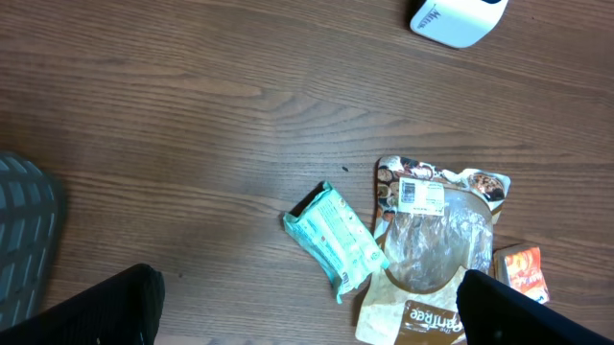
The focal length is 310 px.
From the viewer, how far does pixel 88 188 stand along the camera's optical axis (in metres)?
0.319

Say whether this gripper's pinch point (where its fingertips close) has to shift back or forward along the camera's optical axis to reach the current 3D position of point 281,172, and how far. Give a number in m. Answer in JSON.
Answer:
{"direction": "forward", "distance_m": 0.263}

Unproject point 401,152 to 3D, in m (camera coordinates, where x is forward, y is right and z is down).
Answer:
(0.388, 0.116, -0.025)

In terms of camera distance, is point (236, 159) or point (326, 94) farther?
point (326, 94)

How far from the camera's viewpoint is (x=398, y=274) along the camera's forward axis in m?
0.365

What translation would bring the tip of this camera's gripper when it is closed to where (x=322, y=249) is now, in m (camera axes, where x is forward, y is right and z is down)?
(0.238, 0.017, 0.048)

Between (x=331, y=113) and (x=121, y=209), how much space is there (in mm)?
253

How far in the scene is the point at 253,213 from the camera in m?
0.351

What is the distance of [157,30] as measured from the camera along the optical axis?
33.5cm

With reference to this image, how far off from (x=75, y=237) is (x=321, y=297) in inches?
10.68

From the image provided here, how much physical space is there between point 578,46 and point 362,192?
391 mm

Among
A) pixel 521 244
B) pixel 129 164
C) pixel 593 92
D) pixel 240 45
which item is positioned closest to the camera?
pixel 129 164

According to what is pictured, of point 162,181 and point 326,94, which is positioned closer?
point 162,181

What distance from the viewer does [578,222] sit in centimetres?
44.0

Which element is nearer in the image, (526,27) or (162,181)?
(162,181)

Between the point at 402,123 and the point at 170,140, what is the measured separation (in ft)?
0.896

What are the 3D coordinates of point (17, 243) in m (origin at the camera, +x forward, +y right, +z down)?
(0.224, -0.211, 0.051)

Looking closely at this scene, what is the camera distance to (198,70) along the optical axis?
0.342 metres

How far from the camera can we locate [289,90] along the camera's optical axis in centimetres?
36.2

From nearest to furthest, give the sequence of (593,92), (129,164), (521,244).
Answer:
(129,164)
(521,244)
(593,92)

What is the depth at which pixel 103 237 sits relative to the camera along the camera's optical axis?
1.052ft

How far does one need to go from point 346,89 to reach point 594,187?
0.393 meters

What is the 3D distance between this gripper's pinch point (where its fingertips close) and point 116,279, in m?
0.051

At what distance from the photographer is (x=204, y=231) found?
0.341m

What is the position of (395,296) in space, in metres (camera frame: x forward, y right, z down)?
(0.347, 0.098, 0.138)

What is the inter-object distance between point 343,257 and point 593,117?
1.398ft

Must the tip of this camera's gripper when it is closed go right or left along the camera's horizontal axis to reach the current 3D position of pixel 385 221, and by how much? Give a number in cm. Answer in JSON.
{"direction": "right", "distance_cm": 9.1}
